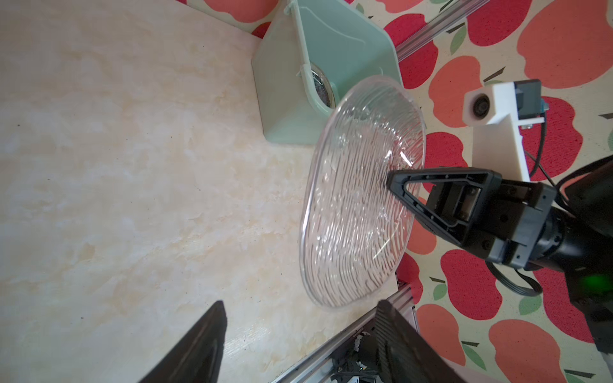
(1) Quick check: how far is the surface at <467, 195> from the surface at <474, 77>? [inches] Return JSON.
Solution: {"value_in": 23.2}
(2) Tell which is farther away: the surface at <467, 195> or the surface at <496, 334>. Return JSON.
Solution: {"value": "surface at <496, 334>"}
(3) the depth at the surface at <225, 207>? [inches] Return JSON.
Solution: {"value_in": 16.0}
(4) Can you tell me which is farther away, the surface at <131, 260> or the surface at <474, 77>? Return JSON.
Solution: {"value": "surface at <474, 77>"}
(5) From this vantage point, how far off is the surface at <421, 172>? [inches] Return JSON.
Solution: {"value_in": 7.6}
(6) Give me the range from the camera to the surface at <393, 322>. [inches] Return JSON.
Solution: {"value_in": 3.1}
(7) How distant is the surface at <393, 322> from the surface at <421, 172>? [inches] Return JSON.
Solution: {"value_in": 5.9}
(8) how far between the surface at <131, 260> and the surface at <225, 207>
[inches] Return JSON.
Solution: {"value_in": 6.0}
